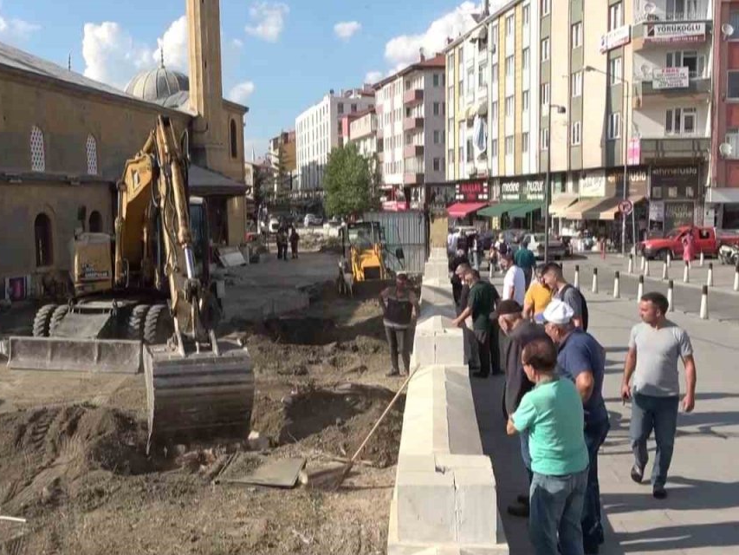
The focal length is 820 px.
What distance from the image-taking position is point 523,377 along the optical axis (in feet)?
20.3

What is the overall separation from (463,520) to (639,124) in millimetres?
40801

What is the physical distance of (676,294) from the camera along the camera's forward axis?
77.8 ft

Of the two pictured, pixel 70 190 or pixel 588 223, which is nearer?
pixel 70 190

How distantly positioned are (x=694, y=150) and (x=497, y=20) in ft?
73.6

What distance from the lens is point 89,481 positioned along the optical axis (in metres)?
7.55

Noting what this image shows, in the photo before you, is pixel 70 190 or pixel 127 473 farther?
pixel 70 190

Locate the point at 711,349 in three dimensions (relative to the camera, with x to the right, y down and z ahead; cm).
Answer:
(584, 122, 1439)

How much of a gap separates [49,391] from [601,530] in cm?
951

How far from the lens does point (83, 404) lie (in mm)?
10577

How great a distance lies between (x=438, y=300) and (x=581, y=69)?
115 feet

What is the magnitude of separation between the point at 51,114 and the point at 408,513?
2542cm

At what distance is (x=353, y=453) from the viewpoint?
7.89 m

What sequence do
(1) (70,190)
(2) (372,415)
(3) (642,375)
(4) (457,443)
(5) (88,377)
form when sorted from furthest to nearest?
(1) (70,190), (5) (88,377), (2) (372,415), (3) (642,375), (4) (457,443)

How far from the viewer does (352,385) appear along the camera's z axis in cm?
1093

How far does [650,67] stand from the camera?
41.6 m

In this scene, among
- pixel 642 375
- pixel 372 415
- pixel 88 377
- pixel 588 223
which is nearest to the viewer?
pixel 642 375

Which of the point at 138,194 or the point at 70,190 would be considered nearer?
the point at 138,194

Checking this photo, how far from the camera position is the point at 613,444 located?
8.48 meters

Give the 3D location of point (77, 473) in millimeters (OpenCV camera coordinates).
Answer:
(-2826, 1900, 7797)

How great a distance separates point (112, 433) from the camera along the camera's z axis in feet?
28.7

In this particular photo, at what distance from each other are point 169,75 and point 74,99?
25143 millimetres

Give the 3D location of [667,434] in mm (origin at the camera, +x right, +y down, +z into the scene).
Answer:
(2420, 1281, 6832)
